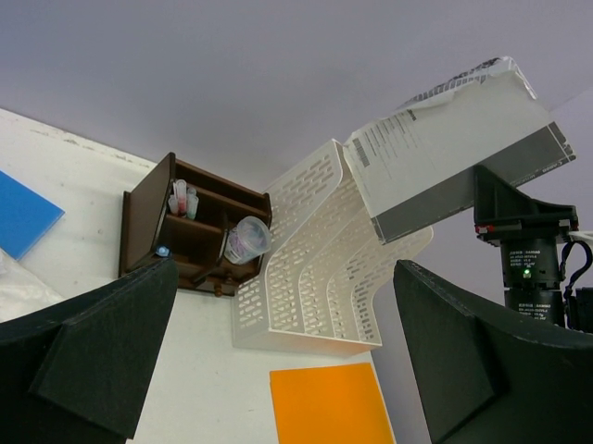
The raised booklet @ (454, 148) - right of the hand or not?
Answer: yes
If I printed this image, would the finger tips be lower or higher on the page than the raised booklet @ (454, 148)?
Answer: lower
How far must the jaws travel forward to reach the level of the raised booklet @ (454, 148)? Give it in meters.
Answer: approximately 0.298 meters
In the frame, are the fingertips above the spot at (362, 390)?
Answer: yes
